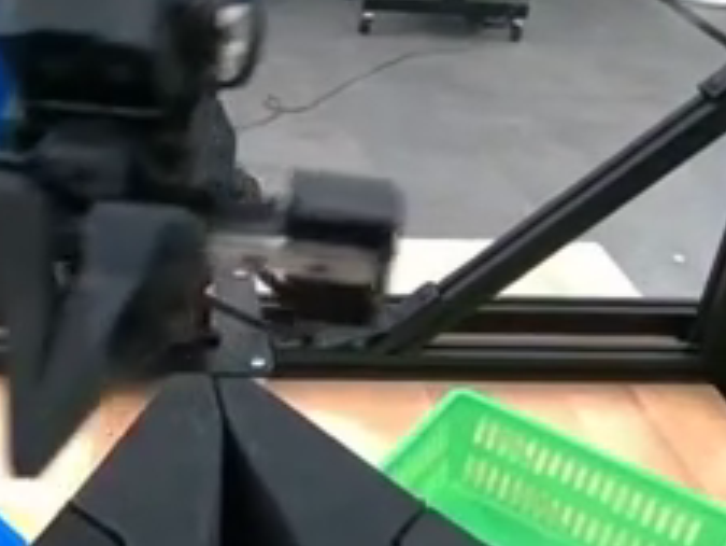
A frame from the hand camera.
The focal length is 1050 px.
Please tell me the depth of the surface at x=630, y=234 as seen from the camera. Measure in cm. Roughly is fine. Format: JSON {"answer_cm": 275}
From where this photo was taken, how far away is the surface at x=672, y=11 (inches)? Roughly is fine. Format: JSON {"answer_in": 178}
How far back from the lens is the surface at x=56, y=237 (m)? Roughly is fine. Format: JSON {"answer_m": 0.29}
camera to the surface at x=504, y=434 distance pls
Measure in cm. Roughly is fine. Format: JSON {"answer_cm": 60}
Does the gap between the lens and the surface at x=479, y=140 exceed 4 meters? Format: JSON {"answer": false}
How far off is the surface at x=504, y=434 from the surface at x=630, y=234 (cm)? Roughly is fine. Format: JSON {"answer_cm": 223}
